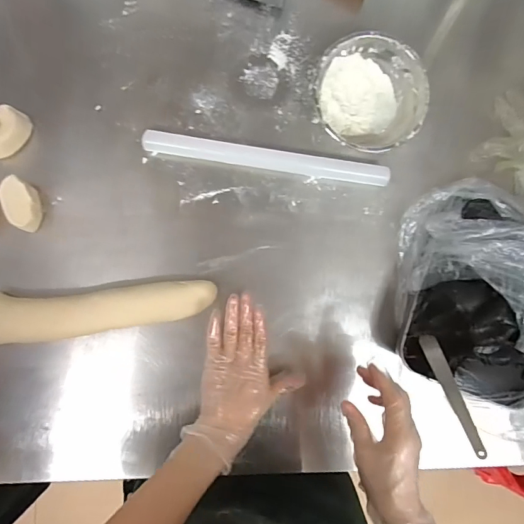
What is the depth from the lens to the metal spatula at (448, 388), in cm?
49.3
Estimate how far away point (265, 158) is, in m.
0.518
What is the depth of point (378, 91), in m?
0.499
